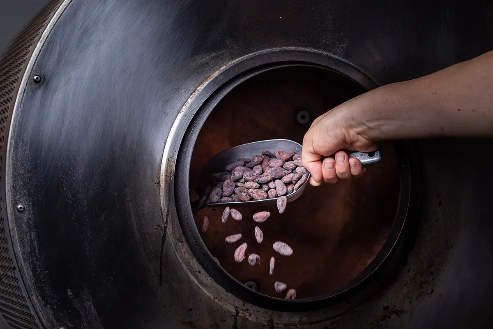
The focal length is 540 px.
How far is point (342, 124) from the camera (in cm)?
55.1
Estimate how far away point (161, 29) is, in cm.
56.2
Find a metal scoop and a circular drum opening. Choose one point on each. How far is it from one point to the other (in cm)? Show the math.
Metal scoop: pixel (256, 150), depth ≈ 70.4 cm
Circular drum opening: pixel (308, 221), depth ≈ 77.9 cm
Difference across the image ≈ 12.5 cm
Depth difference = 77.9 - 70.4 = 7.5 cm
Distance = √(difference across the image² + depth difference²) = √(12.5² + 7.5²) = 14.6 cm
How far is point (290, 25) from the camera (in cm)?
58.5
